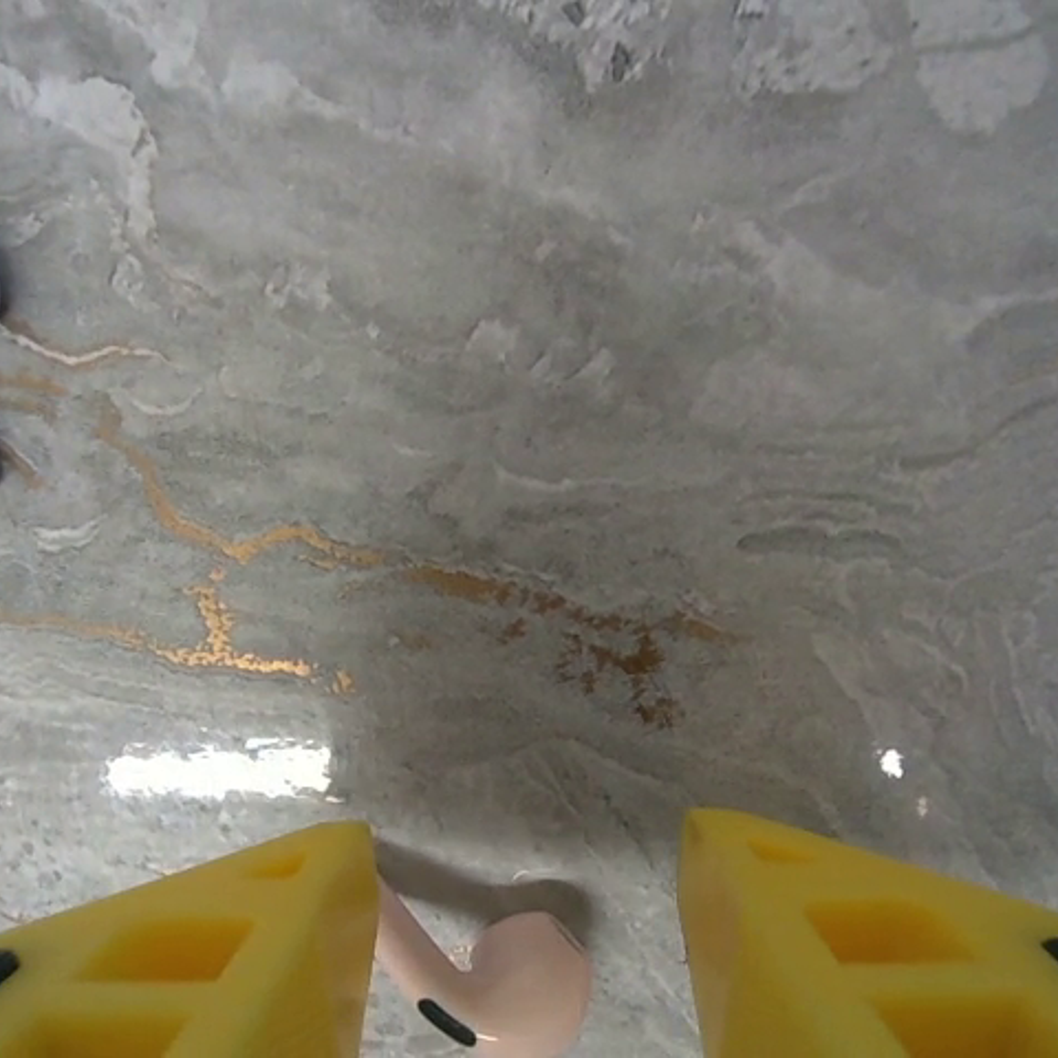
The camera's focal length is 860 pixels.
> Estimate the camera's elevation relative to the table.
Roughly 0.096 m.
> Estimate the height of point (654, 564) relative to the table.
Roughly 0.000 m.
